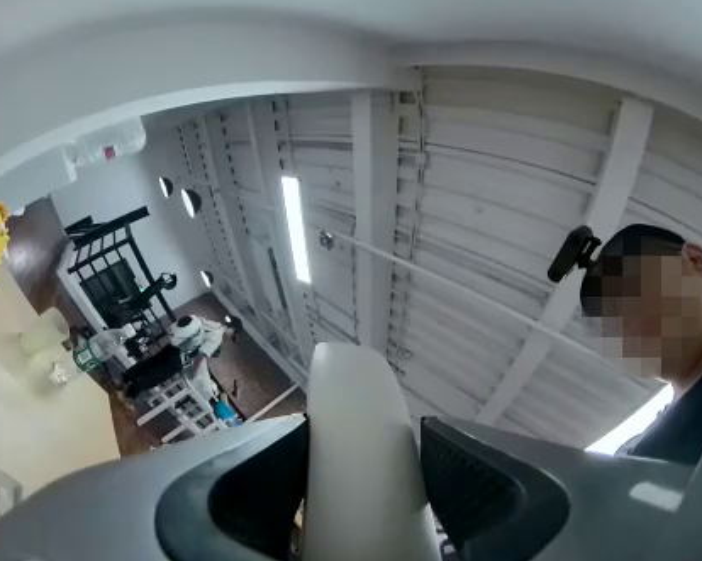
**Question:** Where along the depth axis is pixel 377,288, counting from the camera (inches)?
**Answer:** 103.6 in

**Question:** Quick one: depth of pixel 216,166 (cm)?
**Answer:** 415.2 cm

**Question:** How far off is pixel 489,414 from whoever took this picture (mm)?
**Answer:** 2293 mm

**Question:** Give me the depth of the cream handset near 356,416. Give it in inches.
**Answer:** 3.7 in

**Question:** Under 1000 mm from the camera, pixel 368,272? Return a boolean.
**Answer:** false

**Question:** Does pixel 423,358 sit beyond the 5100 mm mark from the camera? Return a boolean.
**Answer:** false

